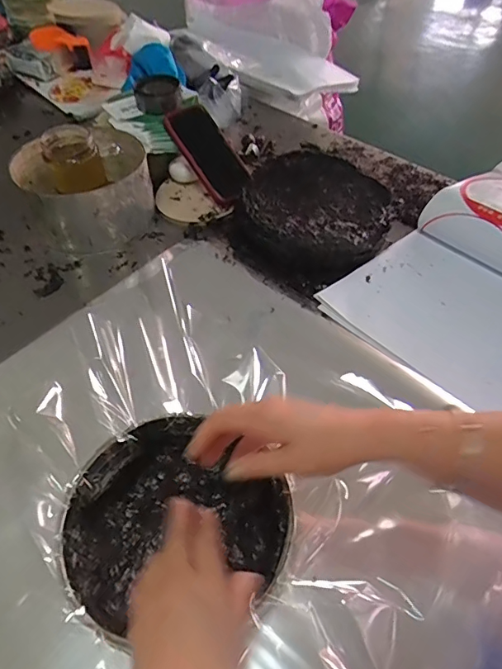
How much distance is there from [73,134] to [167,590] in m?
0.611

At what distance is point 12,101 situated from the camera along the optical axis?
3.484 feet

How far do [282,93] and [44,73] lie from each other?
0.551 meters

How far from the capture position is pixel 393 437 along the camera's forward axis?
0.322 meters

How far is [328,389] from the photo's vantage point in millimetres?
523

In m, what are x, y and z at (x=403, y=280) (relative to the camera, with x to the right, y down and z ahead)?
(0.202, -0.072, 0.631)

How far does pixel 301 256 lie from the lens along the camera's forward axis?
62.6 cm

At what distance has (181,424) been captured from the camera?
0.445 metres

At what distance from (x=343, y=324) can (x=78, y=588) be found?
1.259 feet

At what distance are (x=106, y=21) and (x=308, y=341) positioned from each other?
3.553ft

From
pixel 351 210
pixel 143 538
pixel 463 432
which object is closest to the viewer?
pixel 463 432

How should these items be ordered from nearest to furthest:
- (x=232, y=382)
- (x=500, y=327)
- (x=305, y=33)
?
(x=232, y=382) < (x=500, y=327) < (x=305, y=33)

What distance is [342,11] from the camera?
1195 mm

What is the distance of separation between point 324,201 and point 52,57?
844 millimetres

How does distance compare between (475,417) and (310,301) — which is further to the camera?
(310,301)

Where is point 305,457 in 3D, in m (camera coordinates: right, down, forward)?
(0.037, 0.082, 0.319)

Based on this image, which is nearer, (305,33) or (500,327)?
(500,327)

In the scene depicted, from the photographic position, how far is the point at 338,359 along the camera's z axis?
536 mm

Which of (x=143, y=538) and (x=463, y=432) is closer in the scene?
(x=463, y=432)

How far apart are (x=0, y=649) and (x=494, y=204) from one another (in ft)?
2.428

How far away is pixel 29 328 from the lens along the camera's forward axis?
60.9 cm

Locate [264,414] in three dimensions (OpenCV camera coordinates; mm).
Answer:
(9, 55, 329)

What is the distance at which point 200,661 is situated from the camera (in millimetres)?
274
